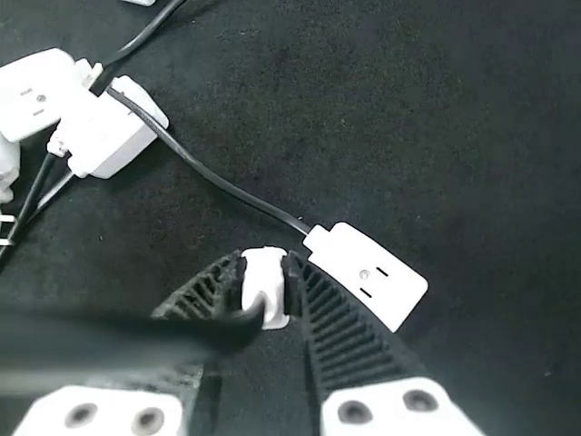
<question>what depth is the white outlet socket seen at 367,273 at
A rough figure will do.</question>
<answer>18 cm.</answer>
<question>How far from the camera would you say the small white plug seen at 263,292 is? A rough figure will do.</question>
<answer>12 cm.</answer>
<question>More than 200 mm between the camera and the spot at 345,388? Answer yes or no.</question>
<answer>No.</answer>
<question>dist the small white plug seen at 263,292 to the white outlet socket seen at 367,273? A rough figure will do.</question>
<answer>7 cm.</answer>
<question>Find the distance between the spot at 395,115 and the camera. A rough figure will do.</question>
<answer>22 cm.</answer>
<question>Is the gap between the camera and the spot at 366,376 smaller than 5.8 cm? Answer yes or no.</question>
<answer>No.</answer>
